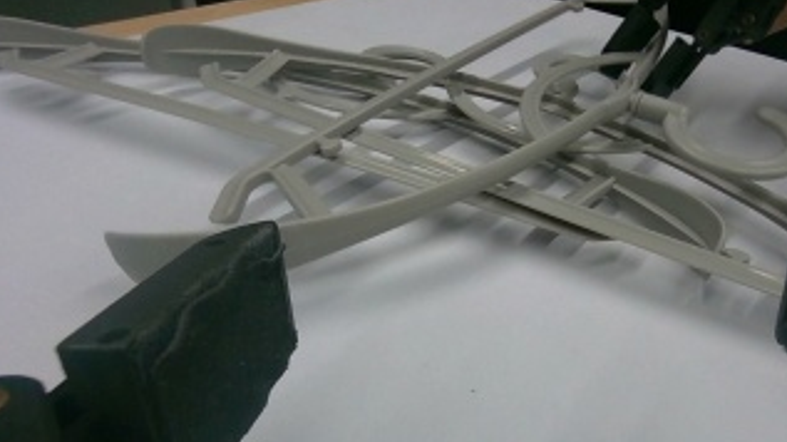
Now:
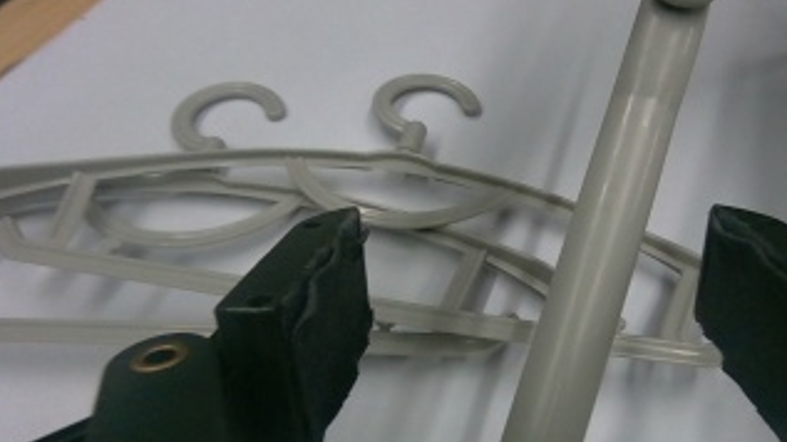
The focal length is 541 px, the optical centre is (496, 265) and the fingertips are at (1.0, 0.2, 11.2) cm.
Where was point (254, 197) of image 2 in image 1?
[407, 103]
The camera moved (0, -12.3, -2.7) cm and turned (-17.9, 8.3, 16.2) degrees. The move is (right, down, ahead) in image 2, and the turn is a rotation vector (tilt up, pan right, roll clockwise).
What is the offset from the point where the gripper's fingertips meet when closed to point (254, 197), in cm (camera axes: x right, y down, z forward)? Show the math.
Same point in image 1: (407, 103)
Lens distortion: small
Corrected for the turn = (407, 103) rotated by (17.9, -8.3, -16.2) degrees = (225, -66)
Disparity in y = -66 - 197 = -263 px
Pixels from centre = -66 - 265 = -331 px
Depth = (focal length · move down - pixels from centre · move ahead) / disparity = (541 · (-12.3) - (-331) · (-2.7)) / (-263) = (-6654.3 - 893.7) / (-263) = -7548 / (-263) = 28.7 cm
Right of the camera = (x - centre x) · depth / focal length = (254 - 496) · 28.7 / 541 = -12.8 cm
Down from the camera = (y - centre y) · depth / focal length = (197 - 265) · 28.7 / 541 = -3.6 cm
From the fingertips = (right, down, depth) - fingertips = (-12.8, -3.6, 28.7) - (1.0, 0.2, 11.2) = (-13.8, -3.8, 17.5) cm
Is that point where the fingertips would close? no
